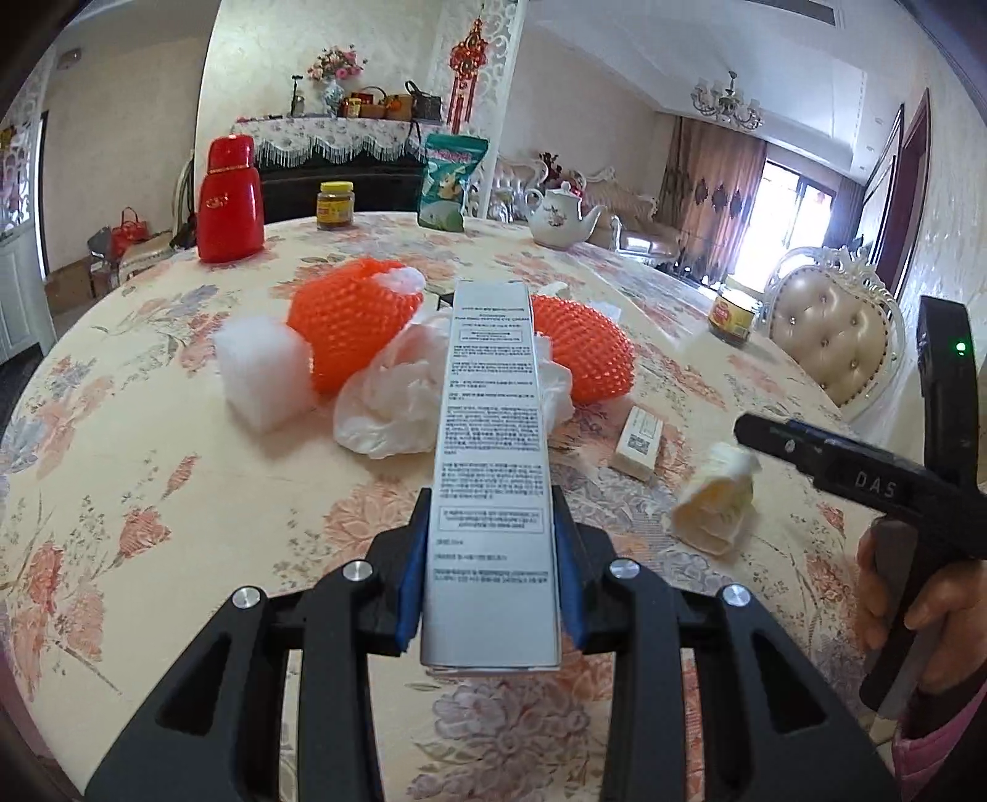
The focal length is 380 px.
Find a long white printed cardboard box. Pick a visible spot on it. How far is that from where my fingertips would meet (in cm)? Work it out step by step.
Where the fingertips would meet: at (492, 506), depth ≈ 13.1 cm
Long white printed cardboard box: at (492, 432), depth ≈ 11.5 cm
Forward = object depth − fingertip depth = 11.5 − 13.1 = -1.6 cm
Right of the fingertips ≈ 0.0 cm
Down from the fingertips ≈ -2.7 cm
Total distance = √(forward² + right² + down²) = √((-1.6)² + 0.0² + (-2.7)²) = 3.1 cm
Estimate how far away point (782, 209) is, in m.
3.346
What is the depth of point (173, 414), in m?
0.223
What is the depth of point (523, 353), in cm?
13.7
